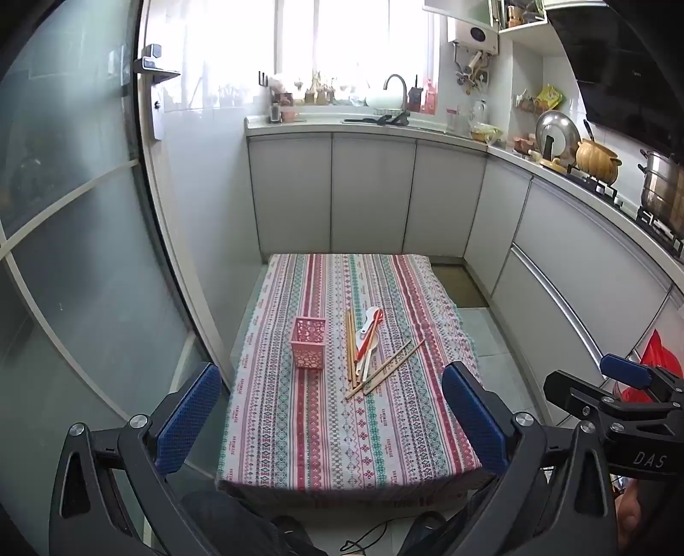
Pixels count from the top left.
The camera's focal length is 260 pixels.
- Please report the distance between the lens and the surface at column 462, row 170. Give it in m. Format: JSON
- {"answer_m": 1.151}
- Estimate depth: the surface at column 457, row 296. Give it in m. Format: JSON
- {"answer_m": 1.328}
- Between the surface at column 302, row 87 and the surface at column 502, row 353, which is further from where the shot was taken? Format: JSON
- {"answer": "surface at column 302, row 87"}
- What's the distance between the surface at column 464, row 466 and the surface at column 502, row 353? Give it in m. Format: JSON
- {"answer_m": 0.796}
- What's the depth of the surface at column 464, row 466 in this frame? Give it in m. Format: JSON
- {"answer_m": 0.401}
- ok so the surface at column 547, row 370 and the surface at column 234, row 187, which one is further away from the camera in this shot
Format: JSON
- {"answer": "surface at column 234, row 187"}
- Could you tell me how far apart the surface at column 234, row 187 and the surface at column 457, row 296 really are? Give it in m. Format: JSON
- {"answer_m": 1.236}
